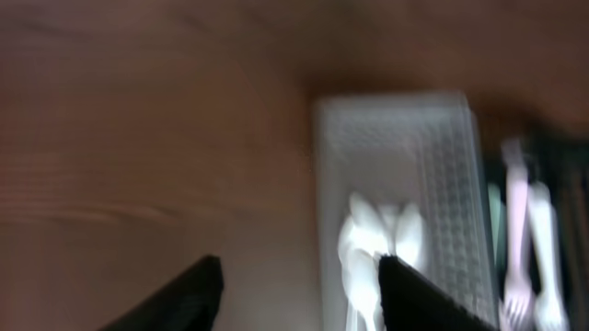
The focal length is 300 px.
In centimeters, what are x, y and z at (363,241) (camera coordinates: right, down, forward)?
(6.9, 7.9, 31.2)

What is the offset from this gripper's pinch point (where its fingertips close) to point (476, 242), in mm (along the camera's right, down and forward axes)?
(142, 26, 138)

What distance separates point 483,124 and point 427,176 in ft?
0.310

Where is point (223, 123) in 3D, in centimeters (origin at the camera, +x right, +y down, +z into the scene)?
(-8.3, -4.8, 33.8)

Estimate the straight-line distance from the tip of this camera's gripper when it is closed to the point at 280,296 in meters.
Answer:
0.241

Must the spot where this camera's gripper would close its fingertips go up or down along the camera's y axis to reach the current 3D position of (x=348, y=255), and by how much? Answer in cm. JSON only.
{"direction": "down", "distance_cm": 5.9}

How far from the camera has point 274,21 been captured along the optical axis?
1.156 ft

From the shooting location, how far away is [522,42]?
34.0cm

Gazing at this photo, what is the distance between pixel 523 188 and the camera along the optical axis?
30.4cm

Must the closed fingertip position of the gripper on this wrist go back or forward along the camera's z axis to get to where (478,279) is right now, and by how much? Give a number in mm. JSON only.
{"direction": "forward", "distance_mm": 137}

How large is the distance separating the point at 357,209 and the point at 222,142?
6.52 inches

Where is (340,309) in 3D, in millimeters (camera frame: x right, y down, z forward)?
(46, 148, 307)

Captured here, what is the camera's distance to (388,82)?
1.112 ft

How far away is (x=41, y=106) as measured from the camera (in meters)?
0.348

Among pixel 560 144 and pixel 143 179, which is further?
pixel 143 179

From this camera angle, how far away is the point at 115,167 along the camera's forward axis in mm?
336

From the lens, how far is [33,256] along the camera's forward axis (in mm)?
325

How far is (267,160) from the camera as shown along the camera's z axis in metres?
0.331

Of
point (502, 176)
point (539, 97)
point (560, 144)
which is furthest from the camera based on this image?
point (539, 97)

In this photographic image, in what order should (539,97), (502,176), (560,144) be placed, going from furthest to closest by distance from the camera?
(539,97), (502,176), (560,144)

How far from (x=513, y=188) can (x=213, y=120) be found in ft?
1.082

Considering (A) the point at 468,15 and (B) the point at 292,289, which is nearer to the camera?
(B) the point at 292,289

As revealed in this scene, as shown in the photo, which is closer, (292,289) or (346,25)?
(292,289)

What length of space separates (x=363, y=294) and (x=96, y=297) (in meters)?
0.285

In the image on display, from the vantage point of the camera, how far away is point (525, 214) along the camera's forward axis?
302 millimetres

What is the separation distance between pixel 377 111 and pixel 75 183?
33.6 cm

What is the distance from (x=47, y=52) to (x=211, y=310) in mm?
426
